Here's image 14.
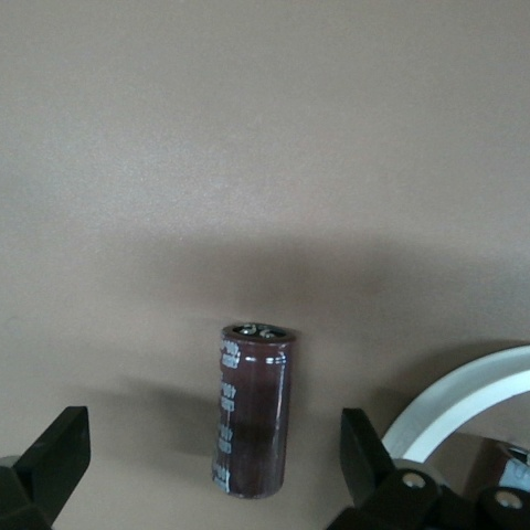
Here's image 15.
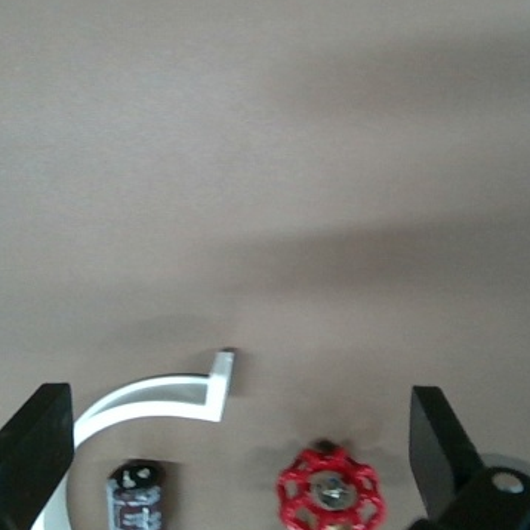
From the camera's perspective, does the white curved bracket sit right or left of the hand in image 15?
Left
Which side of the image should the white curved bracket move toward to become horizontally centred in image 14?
Left
